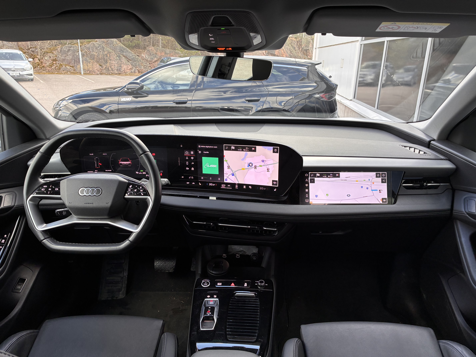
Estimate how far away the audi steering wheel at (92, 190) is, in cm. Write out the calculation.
Endpoints: (23, 193), (161, 193)
Physical span ≈ 38.0 cm
Span in pixels = 161 - 23 = 138 px
Focal length ≈ 360 px
Distance = focal length * physical span / span in pixels = 360 * 38.0 / 138 = 99.1 cm
